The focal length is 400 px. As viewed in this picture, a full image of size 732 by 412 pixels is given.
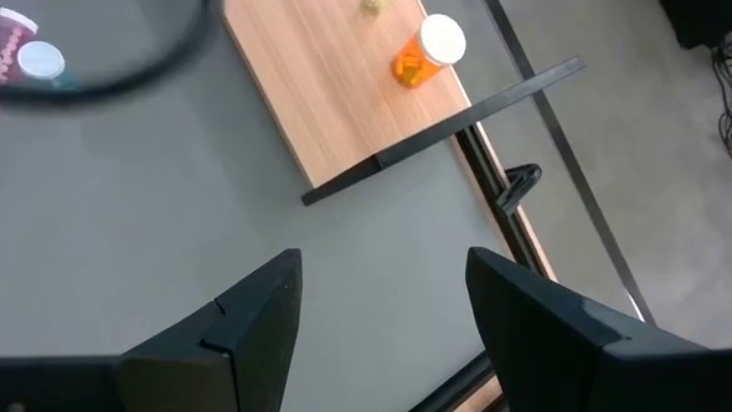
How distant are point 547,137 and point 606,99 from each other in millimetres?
401

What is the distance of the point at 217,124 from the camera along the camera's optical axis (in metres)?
0.375

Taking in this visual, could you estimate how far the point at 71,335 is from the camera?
312 millimetres

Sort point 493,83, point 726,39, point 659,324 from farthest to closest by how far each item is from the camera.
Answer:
point 726,39
point 659,324
point 493,83

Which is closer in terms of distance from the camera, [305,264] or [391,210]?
[305,264]

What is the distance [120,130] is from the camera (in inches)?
13.56

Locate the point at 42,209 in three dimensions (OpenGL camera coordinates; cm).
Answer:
(-26.0, -0.3, -31.6)

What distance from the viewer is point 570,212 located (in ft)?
5.269

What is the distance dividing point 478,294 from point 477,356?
38.1 cm

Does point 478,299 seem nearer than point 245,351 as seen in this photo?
No

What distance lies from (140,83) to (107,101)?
3.2 centimetres

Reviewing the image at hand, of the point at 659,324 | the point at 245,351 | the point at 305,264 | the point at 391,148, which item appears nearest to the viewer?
the point at 245,351

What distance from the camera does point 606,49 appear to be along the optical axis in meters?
1.816

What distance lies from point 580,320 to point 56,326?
377mm

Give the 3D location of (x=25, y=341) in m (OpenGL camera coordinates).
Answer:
(-0.260, -0.104, -0.301)

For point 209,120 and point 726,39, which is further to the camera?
point 726,39

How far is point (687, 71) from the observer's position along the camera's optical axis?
78.77 inches

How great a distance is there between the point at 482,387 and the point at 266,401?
408mm

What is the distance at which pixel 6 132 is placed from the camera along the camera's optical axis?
0.314m

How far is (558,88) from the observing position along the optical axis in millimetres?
1679

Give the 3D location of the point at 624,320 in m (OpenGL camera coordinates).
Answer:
(0.043, -0.019, -0.068)

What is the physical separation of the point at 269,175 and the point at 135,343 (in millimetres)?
182

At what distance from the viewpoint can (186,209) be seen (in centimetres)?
35.6
